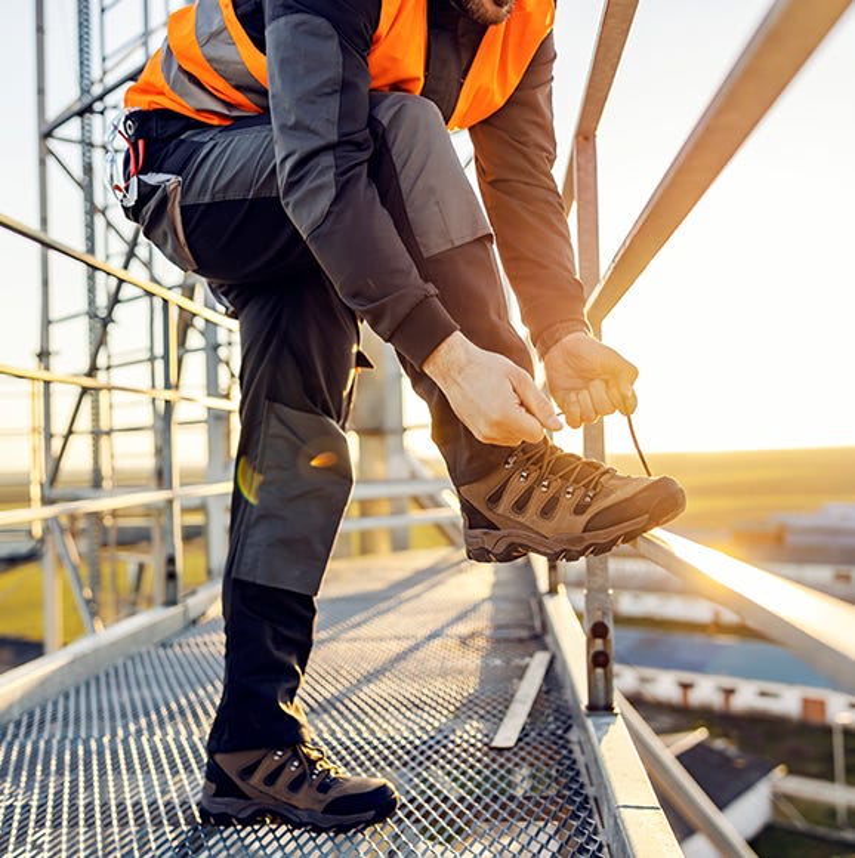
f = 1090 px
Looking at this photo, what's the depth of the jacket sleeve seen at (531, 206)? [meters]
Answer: 1.630 meters.
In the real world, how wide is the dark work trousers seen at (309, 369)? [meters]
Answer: 0.382 meters.
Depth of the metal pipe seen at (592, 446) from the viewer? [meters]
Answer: 1.706 meters.
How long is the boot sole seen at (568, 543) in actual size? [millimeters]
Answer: 268 millimeters.
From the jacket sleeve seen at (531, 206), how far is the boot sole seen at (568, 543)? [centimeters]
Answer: 56.9 centimeters.
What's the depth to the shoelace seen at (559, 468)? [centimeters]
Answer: 135.7 centimeters.
